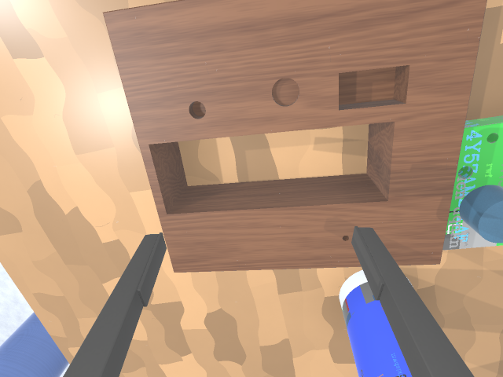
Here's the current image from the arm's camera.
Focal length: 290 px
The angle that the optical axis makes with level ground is 66 degrees.
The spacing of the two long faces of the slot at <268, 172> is 4.7 centimetres.
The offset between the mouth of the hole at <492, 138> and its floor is 0.8 centimetres.
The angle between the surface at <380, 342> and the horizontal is 90 degrees.
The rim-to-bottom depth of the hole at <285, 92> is 0.4 centimetres.
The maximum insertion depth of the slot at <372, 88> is 1.8 centimetres.
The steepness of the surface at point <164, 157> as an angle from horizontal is 90 degrees.
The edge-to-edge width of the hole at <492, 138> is 0.7 centimetres.
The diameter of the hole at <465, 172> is 0.9 centimetres.
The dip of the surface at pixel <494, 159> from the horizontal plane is 0 degrees.
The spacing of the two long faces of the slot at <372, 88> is 1.8 centimetres.
